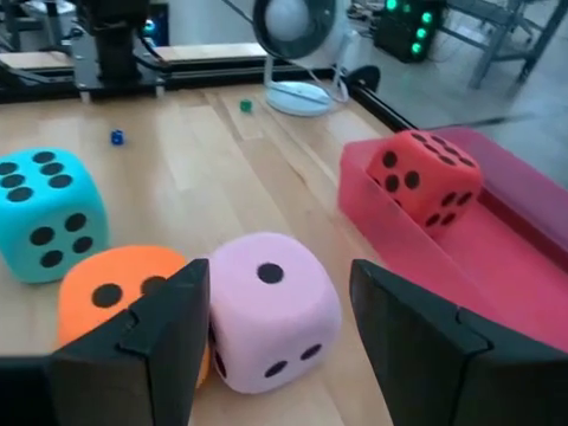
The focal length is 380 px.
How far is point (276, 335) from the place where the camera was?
0.216 m

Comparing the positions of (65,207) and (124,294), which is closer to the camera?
(124,294)

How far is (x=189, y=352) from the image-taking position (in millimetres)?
81

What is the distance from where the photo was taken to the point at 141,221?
36.8cm

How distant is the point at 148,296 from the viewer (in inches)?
3.07

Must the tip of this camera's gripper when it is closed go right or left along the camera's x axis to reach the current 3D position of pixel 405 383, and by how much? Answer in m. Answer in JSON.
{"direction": "right", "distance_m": 0.024}

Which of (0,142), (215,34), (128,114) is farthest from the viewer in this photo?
(215,34)

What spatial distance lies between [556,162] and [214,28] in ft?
8.595

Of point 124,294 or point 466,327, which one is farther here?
point 124,294

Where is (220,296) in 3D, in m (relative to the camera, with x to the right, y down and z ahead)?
(-0.037, 0.049, 0.224)

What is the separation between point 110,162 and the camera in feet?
1.410

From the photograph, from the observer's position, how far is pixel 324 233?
395 mm

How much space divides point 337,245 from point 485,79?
344.3cm

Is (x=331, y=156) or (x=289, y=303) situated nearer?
(x=289, y=303)

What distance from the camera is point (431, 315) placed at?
0.074 meters

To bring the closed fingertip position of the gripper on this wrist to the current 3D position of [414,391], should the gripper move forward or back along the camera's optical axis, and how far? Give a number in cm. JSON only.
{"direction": "back", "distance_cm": 3.2}

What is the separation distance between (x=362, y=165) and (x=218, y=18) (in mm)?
3504

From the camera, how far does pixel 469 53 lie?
3.529m

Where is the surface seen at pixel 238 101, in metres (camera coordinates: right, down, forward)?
(-0.071, -0.173, 0.589)

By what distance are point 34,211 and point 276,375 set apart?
0.199 meters

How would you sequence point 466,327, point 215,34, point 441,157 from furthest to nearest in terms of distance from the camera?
1. point 215,34
2. point 441,157
3. point 466,327

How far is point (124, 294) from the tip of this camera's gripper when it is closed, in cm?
14.1

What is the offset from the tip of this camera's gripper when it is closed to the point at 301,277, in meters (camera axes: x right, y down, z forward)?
(0.010, 0.022, 0.131)

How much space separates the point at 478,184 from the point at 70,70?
0.565m

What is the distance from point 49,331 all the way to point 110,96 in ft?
1.245

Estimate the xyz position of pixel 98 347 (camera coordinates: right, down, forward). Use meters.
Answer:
(-0.029, 0.021, 0.058)

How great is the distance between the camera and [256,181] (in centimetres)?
44.3
